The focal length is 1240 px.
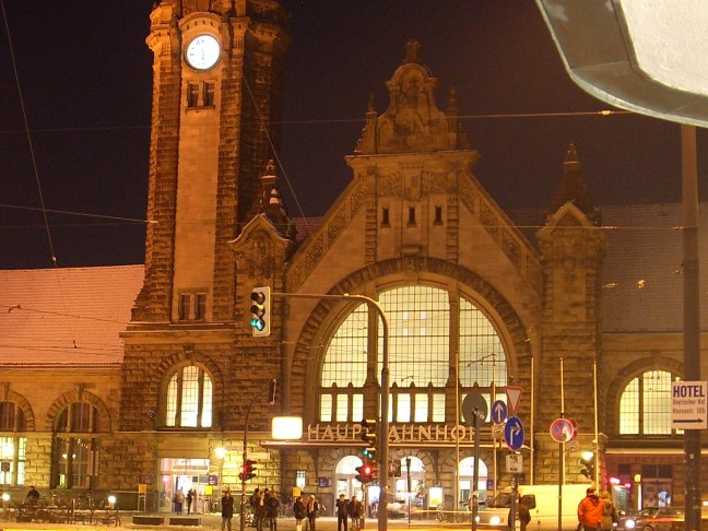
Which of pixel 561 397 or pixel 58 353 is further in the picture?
pixel 58 353

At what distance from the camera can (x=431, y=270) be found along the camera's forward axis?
190ft

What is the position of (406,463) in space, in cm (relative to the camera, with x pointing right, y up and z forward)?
(243, -908, 5638)

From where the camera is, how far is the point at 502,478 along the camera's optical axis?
180 feet

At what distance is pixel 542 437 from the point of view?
54.6m

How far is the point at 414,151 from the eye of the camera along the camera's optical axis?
58.4 metres

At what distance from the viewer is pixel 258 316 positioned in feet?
94.9

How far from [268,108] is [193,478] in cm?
1857

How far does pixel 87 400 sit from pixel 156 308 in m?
8.24

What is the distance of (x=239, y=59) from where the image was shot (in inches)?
2403

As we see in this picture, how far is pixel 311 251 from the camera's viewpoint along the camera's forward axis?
59440mm

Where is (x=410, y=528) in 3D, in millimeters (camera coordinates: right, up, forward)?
(2154, -10052, 47014)

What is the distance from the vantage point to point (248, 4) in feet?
202

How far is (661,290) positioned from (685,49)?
59608 mm

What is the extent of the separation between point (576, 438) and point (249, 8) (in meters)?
26.3

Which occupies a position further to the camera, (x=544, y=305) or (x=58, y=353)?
(x=58, y=353)

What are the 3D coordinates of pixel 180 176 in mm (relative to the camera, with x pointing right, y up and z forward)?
(-8544, 4382, 61396)

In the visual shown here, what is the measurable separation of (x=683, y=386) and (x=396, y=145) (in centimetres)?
3497

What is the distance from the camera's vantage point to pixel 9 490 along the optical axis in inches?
2512

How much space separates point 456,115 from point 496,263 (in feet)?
23.4
